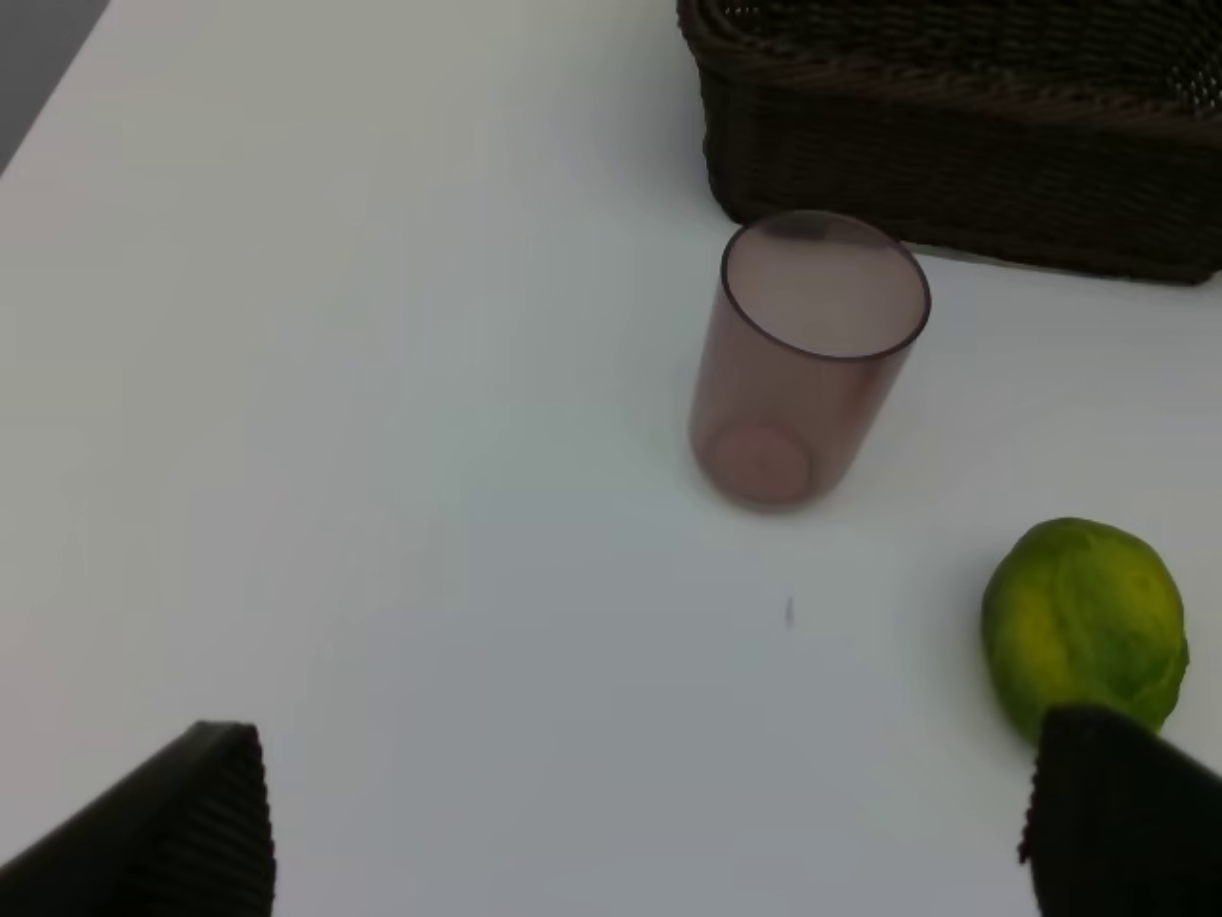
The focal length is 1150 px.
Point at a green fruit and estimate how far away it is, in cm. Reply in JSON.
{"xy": [1083, 610], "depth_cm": 36.2}
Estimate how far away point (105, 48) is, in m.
0.548
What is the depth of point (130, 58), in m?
0.547
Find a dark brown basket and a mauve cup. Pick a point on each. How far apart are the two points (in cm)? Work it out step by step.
Dark brown basket: pixel (1037, 132), depth ≈ 45.8 cm
Mauve cup: pixel (821, 310), depth ≈ 40.5 cm
Offset in the image plane ≈ 12.0 cm
Depth offset = 45.8 - 40.5 = 5.3 cm
Distance = √(offset in the image plane² + depth offset²) = √(12.0² + 5.3²) = 13.1 cm
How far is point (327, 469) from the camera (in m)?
0.426
